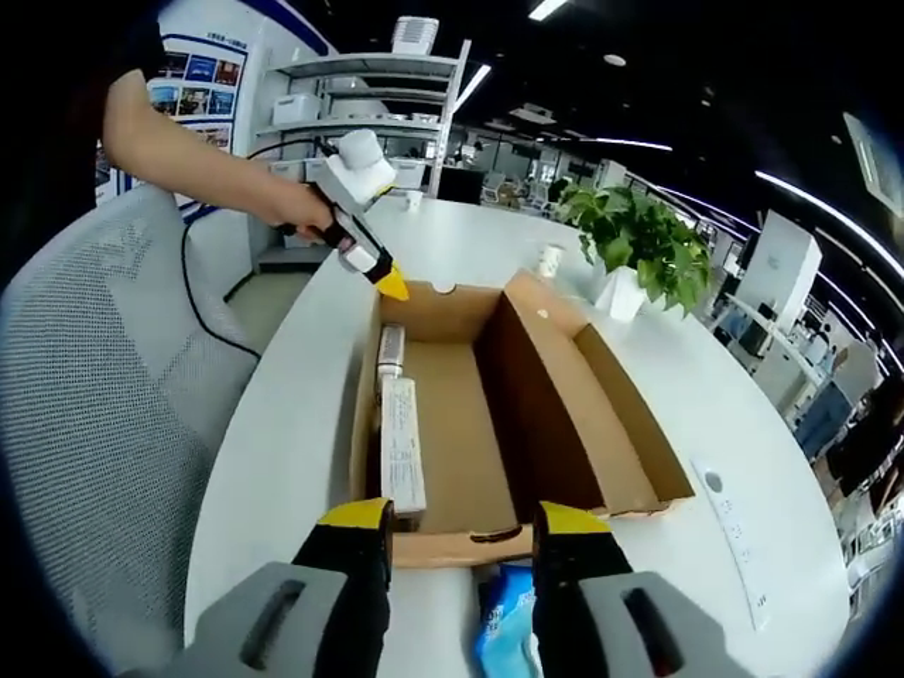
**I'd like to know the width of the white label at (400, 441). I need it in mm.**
I'd put it at 25 mm.

